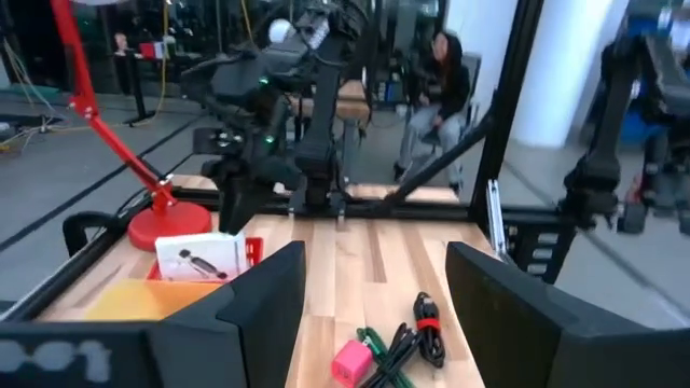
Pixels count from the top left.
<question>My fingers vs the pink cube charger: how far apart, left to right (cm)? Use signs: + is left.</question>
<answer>0.4</answer>
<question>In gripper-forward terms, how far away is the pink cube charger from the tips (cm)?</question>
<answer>22.1</answer>
